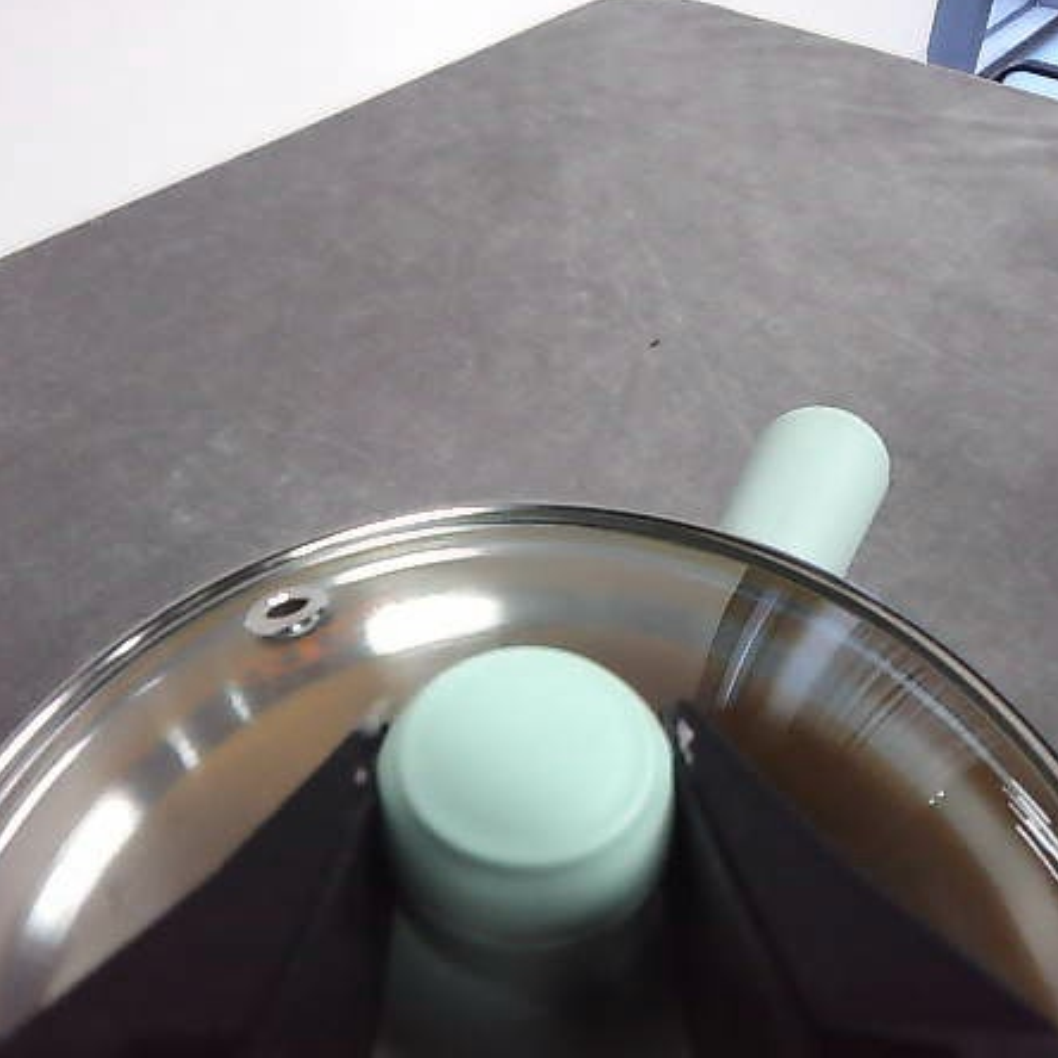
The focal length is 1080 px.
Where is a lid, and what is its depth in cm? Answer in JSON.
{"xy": [141, 773], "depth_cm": 16.6}
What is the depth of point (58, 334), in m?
0.489
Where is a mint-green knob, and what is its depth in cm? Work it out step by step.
Position in the image: (523, 766)
Opposite edges: (525, 646), (525, 944)
Size in pixels = 944 - 646 = 298 px
Physical size ≈ 3.1 cm
Depth = focal length · physical size / size in pixels = 1080 · 3.1 / 298 = 11.2 cm
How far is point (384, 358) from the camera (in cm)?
47.8
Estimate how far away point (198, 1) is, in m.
0.562
